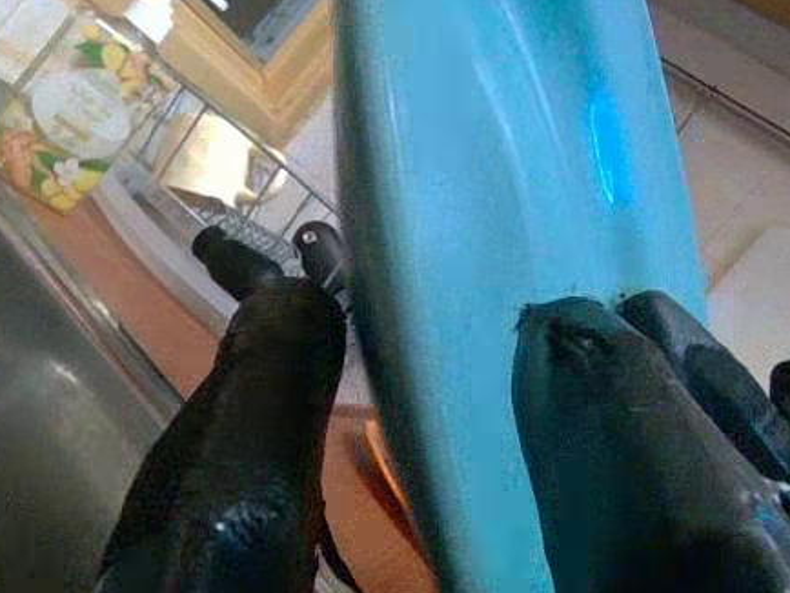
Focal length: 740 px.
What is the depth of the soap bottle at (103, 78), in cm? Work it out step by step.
Physical size ~ 7.4 cm
Endpoints: (55, 38), (148, 116)
Size in pixels = sqrt((148 - 55)**2 + (116 - 38)**2) = 121 px
Distance = focal length * physical size / size in pixels = 740 * 7.4 / 121 = 45.3 cm
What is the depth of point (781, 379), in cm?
29.9
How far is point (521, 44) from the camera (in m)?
0.193
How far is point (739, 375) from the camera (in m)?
0.229
